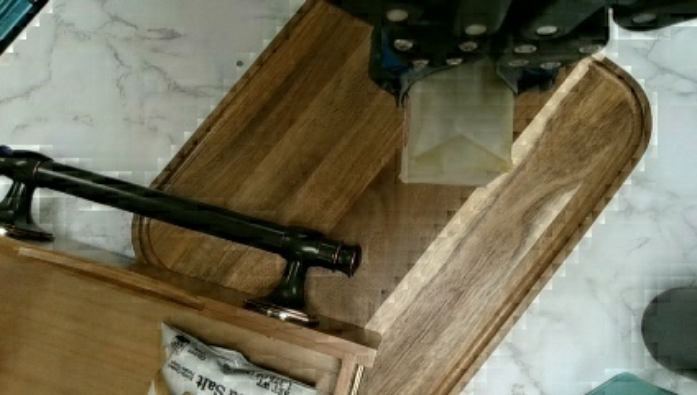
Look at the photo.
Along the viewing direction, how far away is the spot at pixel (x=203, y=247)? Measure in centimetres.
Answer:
It's about 44.0 cm away.
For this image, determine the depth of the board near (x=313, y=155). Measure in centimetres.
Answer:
44.7 cm from the camera.
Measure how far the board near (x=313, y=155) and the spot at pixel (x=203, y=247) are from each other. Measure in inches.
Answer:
Somewhere around 4.9 in.
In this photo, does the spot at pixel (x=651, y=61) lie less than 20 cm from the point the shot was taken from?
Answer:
Nope
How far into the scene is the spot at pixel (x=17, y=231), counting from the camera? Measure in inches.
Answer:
Estimated at 15.4 in.
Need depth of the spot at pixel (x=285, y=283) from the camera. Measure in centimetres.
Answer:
It's roughly 35.9 cm from the lens.
